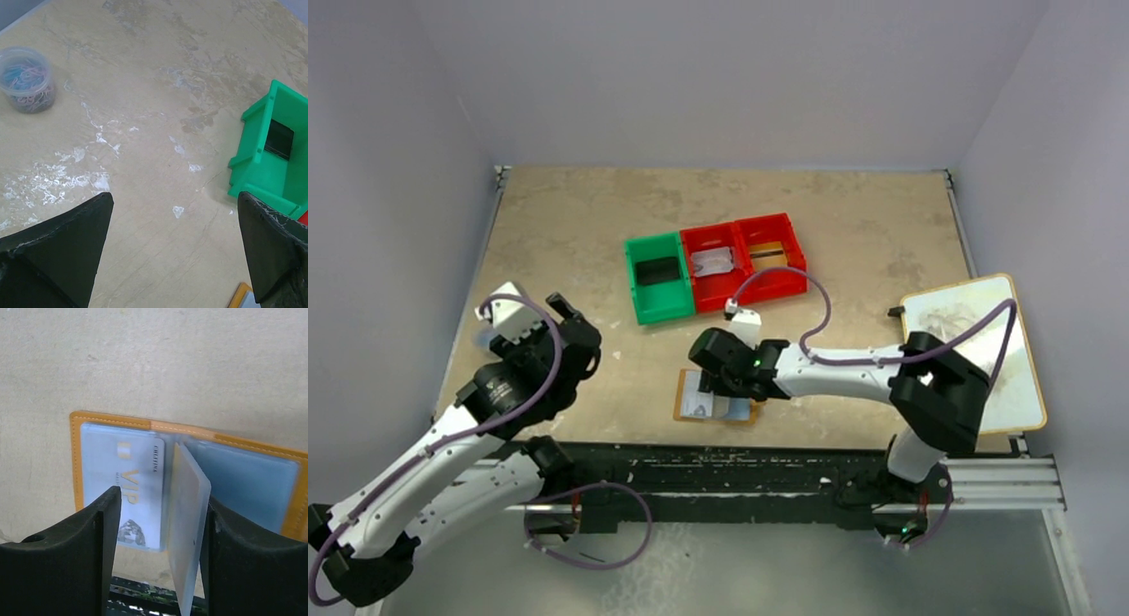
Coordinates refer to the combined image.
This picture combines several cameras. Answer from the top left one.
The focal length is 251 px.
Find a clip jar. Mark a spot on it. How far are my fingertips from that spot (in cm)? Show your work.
Where the fingertips would meet: pixel (174, 198), depth: about 14.8 cm
Clip jar: pixel (24, 78), depth: about 28.7 cm
Ahead = object depth - fingertip depth = 28.7 - 14.8 = 13.9 cm
Right of the fingertips: about -18.2 cm
Down from the fingertips: about -11.5 cm
Distance = sqrt(ahead^2 + right^2 + down^2) = sqrt(13.9^2 + (-18.2)^2 + (-11.5)^2) = 25.6 cm
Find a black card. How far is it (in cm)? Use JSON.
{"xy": [279, 139], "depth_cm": 44.1}
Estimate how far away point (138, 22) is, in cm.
41.4
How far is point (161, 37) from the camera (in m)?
0.422
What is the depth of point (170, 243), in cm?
33.6
